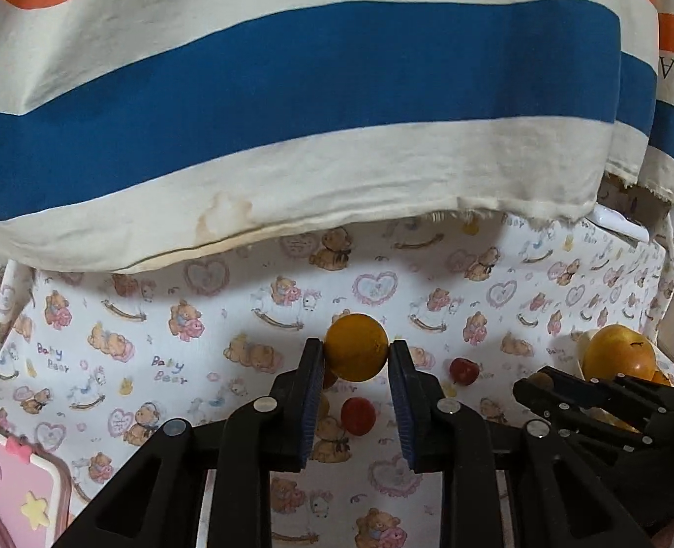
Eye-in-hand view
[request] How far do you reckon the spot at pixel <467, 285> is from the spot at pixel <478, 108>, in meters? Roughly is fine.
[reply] 0.17
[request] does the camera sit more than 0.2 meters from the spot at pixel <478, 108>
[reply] No
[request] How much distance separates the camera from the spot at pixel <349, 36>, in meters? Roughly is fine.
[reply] 0.10
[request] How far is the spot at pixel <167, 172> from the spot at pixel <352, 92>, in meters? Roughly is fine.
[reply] 0.09
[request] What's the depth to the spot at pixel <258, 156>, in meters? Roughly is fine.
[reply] 0.12
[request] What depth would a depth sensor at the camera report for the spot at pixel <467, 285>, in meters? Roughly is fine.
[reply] 0.25
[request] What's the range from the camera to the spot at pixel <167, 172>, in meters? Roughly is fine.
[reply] 0.12
